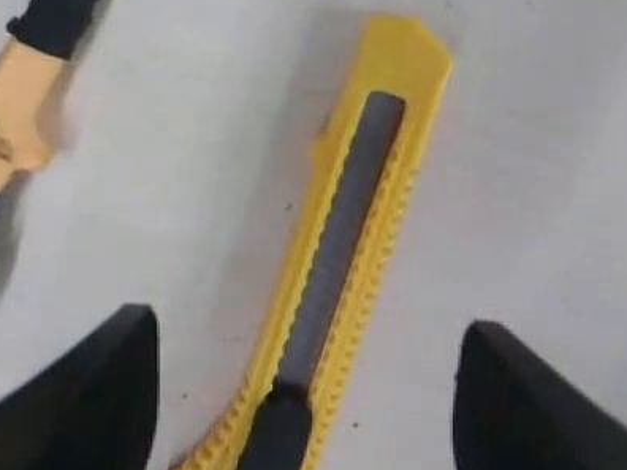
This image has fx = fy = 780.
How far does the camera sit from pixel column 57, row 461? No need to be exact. 0.08m
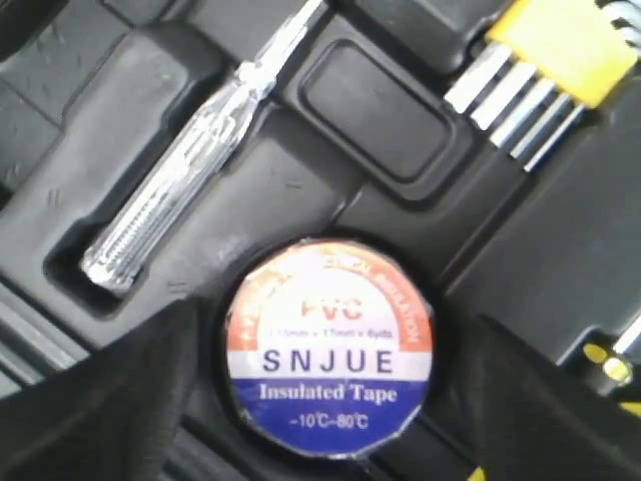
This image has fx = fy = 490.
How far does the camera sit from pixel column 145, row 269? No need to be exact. 0.12m
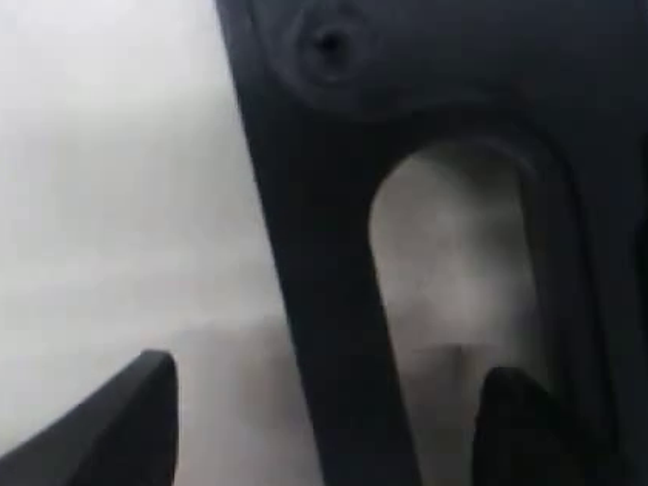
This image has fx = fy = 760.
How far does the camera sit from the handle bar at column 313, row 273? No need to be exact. 0.10m
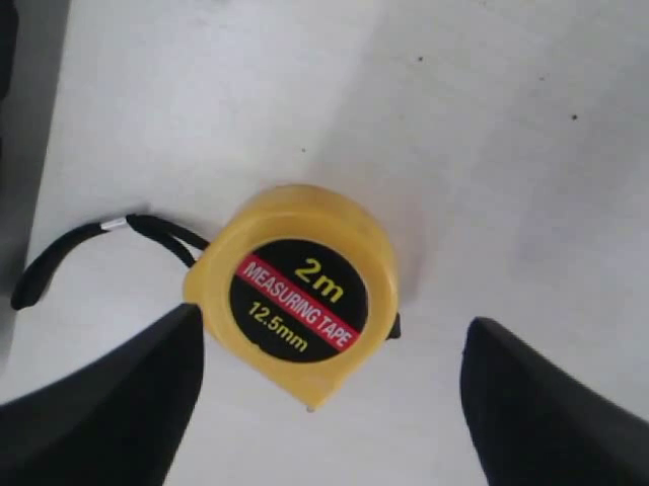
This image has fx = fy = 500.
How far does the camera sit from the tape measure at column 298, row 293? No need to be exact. 0.14m
